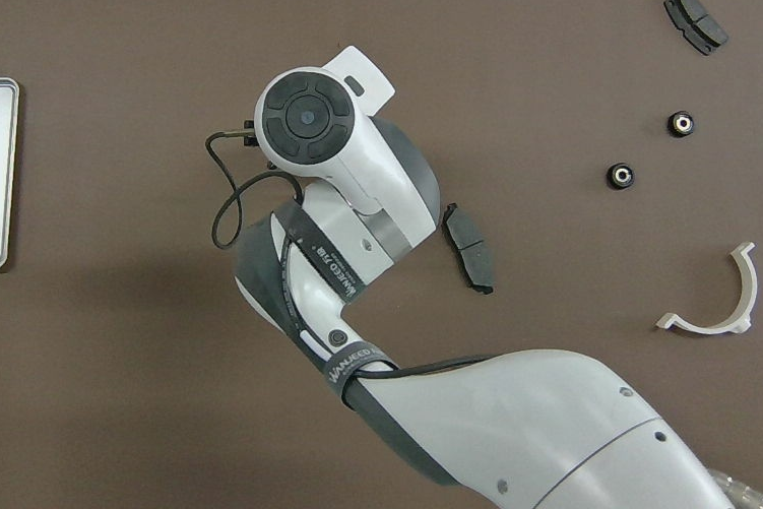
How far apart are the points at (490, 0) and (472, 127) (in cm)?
17.4
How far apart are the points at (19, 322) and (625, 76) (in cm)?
81.9
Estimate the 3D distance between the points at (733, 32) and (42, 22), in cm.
89.4
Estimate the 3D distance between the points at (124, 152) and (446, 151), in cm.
41.0
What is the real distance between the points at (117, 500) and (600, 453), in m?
0.64
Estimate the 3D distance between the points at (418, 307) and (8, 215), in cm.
51.6
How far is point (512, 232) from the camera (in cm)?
87.5
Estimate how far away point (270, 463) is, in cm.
82.9
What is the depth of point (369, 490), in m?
0.83
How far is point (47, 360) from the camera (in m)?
0.84
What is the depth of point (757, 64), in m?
0.90
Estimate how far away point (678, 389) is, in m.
0.85
